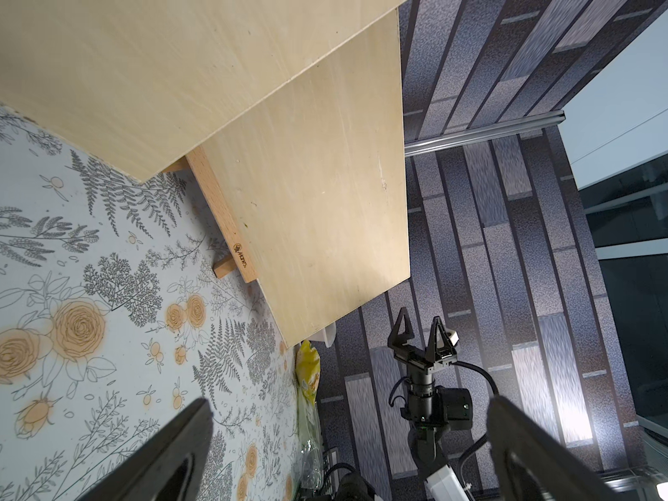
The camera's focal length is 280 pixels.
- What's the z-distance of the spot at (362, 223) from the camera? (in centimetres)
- 48.7 centimetres.
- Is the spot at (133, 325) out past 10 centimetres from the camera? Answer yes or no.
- Yes.
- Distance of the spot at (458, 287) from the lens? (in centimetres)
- 86.6 centimetres.
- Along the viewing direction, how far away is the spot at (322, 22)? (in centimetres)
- 21.1 centimetres.
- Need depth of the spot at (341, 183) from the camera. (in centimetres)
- 43.3 centimetres.
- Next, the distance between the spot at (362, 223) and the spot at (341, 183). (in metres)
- 0.085 metres.
